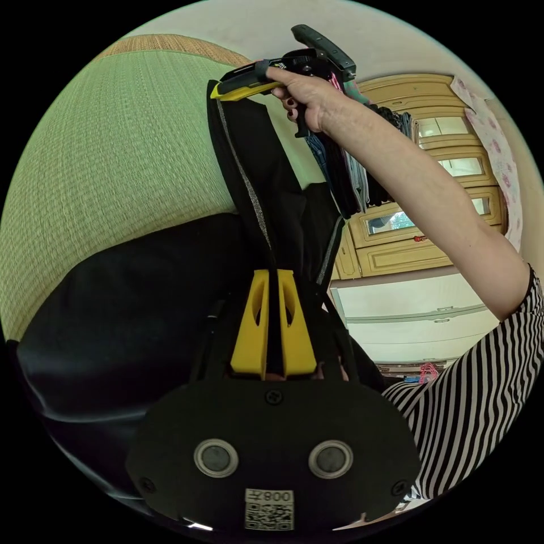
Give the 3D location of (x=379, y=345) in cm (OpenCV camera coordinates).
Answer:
(167.2, 109.8, 211.4)

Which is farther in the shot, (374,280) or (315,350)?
(374,280)

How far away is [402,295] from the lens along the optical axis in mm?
1487

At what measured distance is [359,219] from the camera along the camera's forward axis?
4.522 feet

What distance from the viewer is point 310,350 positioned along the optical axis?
0.069m

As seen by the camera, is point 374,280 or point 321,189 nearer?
point 321,189

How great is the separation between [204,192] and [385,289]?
1.951 meters

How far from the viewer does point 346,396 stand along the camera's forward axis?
0.045m

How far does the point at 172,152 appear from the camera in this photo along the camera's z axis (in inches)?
4.94

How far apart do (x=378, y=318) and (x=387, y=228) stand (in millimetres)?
1215

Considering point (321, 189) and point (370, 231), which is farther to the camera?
point (370, 231)

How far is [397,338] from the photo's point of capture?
72.73 inches

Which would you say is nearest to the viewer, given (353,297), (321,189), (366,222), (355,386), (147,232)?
(355,386)

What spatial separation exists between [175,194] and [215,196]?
50 millimetres

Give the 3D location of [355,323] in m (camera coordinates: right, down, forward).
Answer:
(1.148, 0.658, 2.087)

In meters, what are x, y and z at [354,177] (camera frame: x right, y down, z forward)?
(0.313, -0.394, 0.516)

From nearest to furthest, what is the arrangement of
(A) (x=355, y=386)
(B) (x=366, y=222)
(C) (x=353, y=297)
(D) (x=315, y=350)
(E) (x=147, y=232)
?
(A) (x=355, y=386)
(D) (x=315, y=350)
(E) (x=147, y=232)
(B) (x=366, y=222)
(C) (x=353, y=297)

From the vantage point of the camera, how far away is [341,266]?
180.8 centimetres

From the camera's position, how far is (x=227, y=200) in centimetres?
18.2

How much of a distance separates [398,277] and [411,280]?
14.9 centimetres

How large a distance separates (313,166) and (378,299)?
1.772 meters

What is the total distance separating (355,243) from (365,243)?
0.385ft

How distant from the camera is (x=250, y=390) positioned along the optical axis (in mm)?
49
